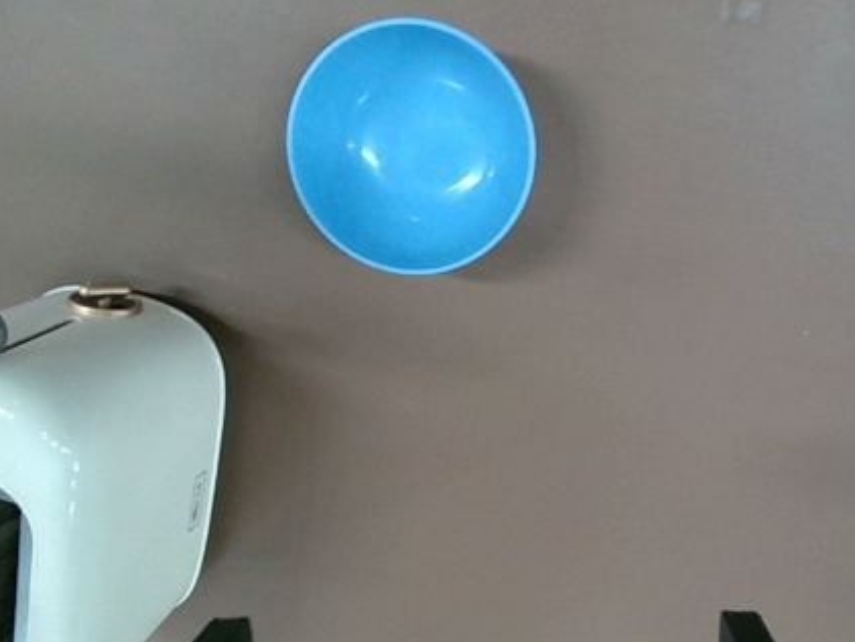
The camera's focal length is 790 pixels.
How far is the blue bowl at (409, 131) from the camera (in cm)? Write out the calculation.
Actual span ≈ 13.6 cm
Opposite edges: (411, 19), (411, 273)
Span in pixels = 273 - 19 = 254 px
Depth = focal length * actual span / span in pixels = 790 * 13.6 / 254 = 42.3 cm
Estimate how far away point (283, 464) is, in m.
0.540
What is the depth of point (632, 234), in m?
0.481
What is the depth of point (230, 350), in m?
0.520
